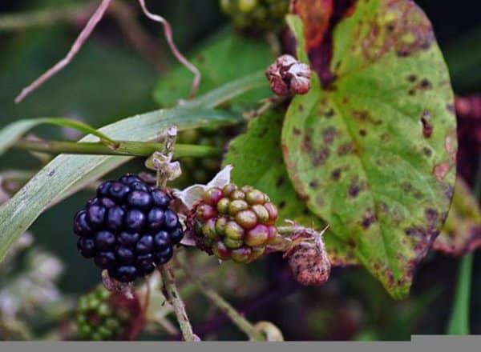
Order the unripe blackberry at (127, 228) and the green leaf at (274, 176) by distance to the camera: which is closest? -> It looks like the unripe blackberry is nearer.
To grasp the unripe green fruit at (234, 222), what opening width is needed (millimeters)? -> It measures about 12 mm.
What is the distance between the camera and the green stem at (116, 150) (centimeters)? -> It's roughly 20.3 cm from the lens.
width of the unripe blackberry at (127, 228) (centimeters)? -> My estimate is 1.7 cm.
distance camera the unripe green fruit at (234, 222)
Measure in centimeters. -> It's 20.0 cm away.
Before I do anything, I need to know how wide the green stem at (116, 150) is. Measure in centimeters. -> Close to 0.2 cm.
